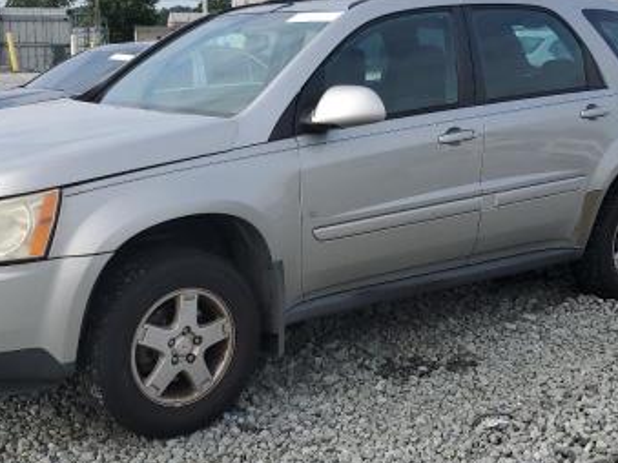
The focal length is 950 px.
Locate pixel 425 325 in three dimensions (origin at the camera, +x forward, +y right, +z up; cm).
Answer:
(526, 64, -52)

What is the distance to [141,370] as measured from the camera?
374cm

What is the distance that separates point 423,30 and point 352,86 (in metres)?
0.74

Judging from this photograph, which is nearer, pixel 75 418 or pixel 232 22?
pixel 75 418

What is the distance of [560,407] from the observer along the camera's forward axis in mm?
4240

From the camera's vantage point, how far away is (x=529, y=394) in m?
4.38

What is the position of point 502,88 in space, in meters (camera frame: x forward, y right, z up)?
(4.86, 0.98, 0.73)

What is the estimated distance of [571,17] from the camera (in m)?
5.37

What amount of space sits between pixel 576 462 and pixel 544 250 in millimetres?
1664

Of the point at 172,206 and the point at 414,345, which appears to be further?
the point at 414,345

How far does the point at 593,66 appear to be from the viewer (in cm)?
536

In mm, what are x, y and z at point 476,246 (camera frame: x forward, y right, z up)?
(4819, 844, -78)

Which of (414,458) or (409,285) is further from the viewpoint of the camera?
(409,285)

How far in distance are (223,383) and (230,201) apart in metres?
0.76

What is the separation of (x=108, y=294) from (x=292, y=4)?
198 cm

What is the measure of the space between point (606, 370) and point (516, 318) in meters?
0.79

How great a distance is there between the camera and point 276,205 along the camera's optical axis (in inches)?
156

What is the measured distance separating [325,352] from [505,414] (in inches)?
41.3

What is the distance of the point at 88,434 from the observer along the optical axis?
3.91 metres

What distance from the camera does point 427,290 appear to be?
15.3 ft

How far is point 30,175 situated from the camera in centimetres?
344
